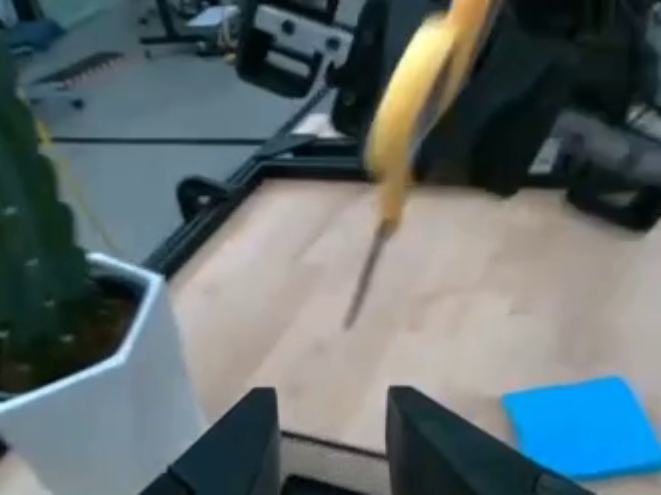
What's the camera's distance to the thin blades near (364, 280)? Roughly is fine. 23 inches
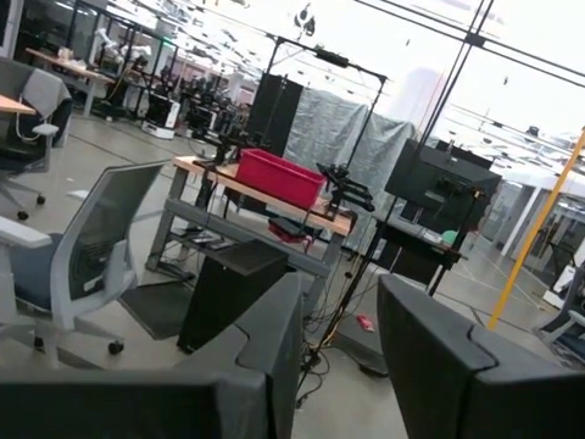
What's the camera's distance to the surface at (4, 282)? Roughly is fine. 54 inches
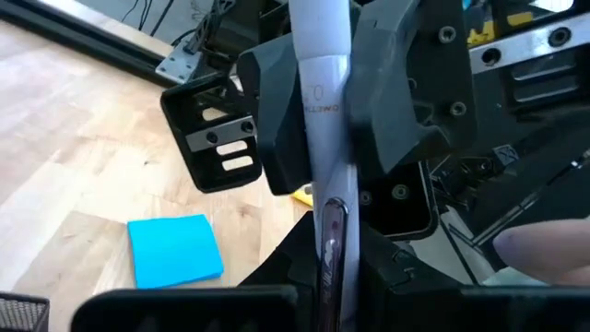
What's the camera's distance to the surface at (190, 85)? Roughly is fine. 6 inches
